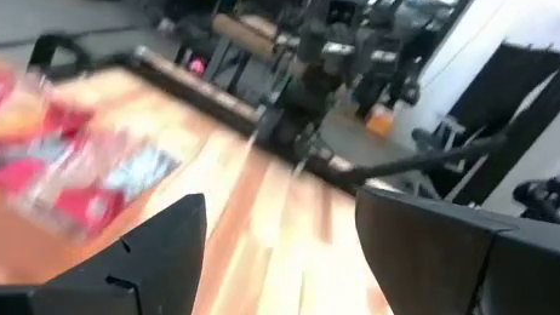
pixel (127,93) vs the bags seen at (33,148) closest: The bags seen at (33,148).
camera range to pixel (479,1): 4977 mm.
depth to pixel (479,93): 5260 mm.
front-most of pixel (423,228), pixel (329,250): Pixel (423,228).
